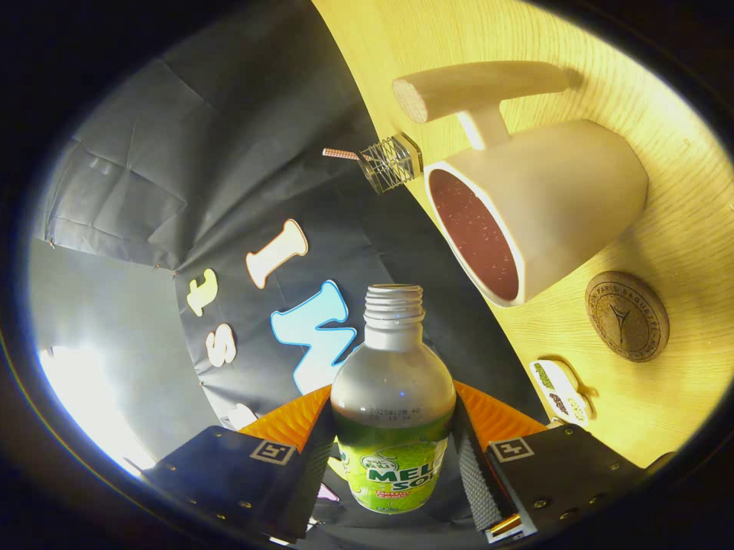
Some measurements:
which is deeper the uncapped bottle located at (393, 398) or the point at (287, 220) Depth comparison of the uncapped bottle located at (393, 398) and the point at (287, 220): the farther is the point at (287, 220).
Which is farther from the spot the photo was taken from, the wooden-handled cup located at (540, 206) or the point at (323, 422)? Ranking the wooden-handled cup located at (540, 206) and the point at (323, 422) by depth, the farther comes out as the point at (323, 422).
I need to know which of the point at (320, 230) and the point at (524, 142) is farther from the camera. In this photo, of the point at (320, 230) and the point at (524, 142), the more distant one is the point at (320, 230).
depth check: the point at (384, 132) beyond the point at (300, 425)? yes
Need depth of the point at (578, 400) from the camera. The camera is separated from the point at (578, 400) by 7.2 inches.
